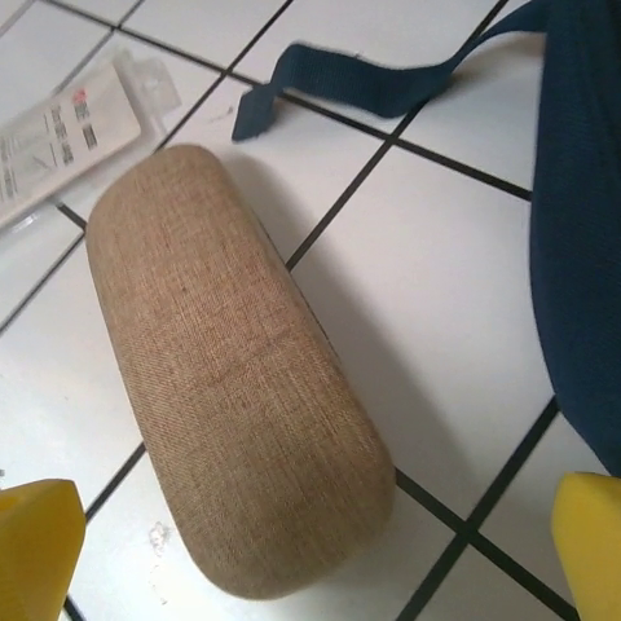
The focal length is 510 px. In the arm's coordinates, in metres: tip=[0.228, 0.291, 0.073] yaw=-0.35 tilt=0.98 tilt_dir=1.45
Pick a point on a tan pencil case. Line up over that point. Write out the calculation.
Tan pencil case: pixel (234, 375)
Where the gripper would land: (362, 521)
Offset right in the image ≈ -0.032 m
Offset up in the image ≈ 0.039 m
Image right, in the arm's axes = (cos(yaw), sin(yaw)) = (cos(-0.35), sin(-0.35)) = (0.939, -0.343)
Image up, in the arm's axes = (-sin(yaw), cos(yaw)) = (0.343, 0.939)
Move = offset right × image right + offset up × image up = -0.032 × (0.939, -0.343) + 0.039 × (0.343, 0.939) = (-0.017, 0.048) m
Target = tip + move = (0.228, 0.291) + (-0.017, 0.048) = (0.211, 0.339) m
Length of the move = √((-0.017)² + 0.048²) = 0.051 m
Lined up before moving (within 0.02 m)? 0.051 ≥ 0.02, so no
